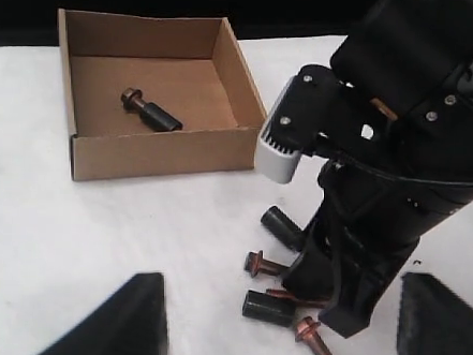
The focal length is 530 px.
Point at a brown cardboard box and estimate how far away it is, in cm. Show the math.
Location: (165, 157)
Opposite edges: (64, 95), (253, 82)
Size in pixels = √((253 - 64)² + (95 - 82)²) = 189 px
True size ≈ 15.3 cm
Distance from the camera = focal length × true size / size in pixels = 530 × 15.3 / 189 = 42.9 cm
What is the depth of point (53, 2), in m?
0.529
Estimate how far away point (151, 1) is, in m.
0.572
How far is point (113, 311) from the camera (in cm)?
9.5
